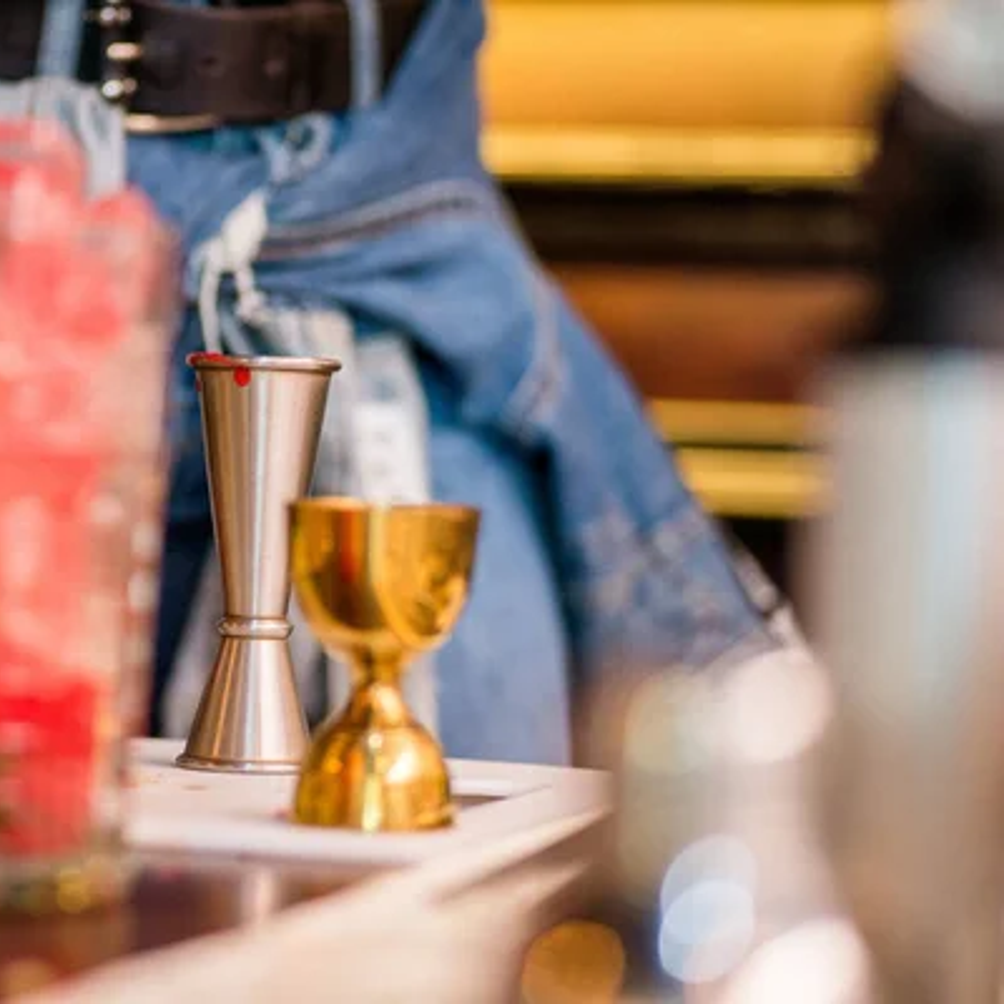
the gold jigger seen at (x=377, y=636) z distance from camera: 93.4 centimetres
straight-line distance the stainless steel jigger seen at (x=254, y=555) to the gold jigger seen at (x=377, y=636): 14.6 centimetres
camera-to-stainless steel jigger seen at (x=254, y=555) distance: 107.6 centimetres
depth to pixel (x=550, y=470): 155.7 centimetres
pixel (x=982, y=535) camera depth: 67.1 centimetres
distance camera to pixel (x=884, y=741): 69.1 centimetres
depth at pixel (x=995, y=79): 71.9 centimetres
